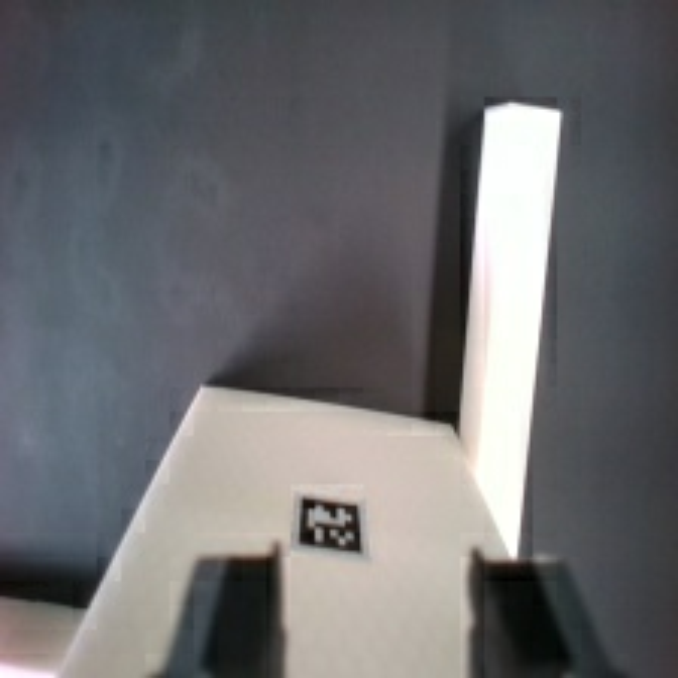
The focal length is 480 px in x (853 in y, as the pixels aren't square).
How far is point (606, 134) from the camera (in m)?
0.219
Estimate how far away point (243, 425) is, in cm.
19.9
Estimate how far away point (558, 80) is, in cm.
21.5
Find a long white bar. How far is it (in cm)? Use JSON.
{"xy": [516, 273], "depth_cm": 19.4}
